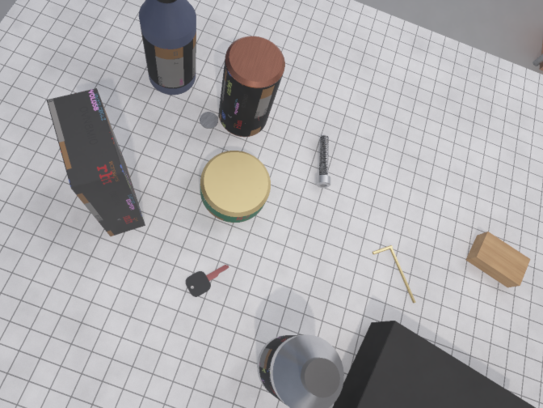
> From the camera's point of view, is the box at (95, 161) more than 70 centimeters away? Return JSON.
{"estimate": false}
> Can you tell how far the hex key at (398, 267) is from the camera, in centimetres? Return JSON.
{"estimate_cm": 52.2}
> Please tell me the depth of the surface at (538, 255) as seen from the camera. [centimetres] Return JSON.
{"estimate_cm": 56.9}
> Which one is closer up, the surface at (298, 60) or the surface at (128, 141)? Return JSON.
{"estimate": "surface at (128, 141)"}
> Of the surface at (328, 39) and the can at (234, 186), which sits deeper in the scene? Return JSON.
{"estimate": "surface at (328, 39)"}
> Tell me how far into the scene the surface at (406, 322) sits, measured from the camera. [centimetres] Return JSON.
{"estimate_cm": 50.5}
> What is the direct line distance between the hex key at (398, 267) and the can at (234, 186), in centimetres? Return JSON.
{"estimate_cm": 23.1}
